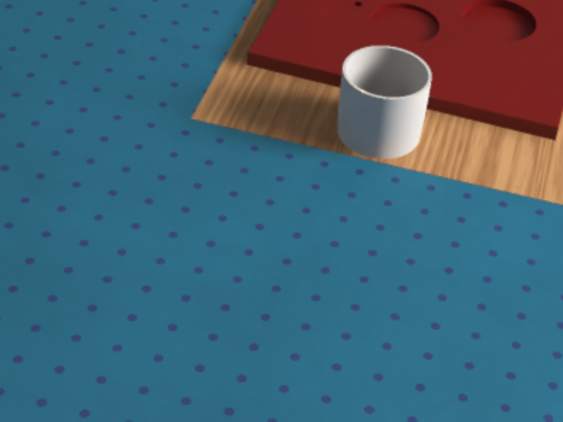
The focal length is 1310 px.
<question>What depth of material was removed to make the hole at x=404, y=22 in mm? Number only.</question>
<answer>3</answer>
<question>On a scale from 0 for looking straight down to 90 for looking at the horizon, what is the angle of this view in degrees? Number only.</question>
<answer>48</answer>
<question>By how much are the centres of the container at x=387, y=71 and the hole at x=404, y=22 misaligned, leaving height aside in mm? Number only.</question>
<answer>100</answer>
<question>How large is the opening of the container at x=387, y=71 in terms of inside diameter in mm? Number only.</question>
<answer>46</answer>
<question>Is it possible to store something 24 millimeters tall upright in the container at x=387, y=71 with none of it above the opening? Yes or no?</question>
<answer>yes</answer>
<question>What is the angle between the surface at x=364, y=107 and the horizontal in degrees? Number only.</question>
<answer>90</answer>
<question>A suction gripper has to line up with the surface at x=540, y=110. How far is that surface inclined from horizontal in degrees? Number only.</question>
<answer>0</answer>
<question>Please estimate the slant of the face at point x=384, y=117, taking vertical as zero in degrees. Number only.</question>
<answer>1</answer>
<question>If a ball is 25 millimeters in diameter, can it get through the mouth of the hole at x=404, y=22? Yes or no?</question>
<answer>yes</answer>
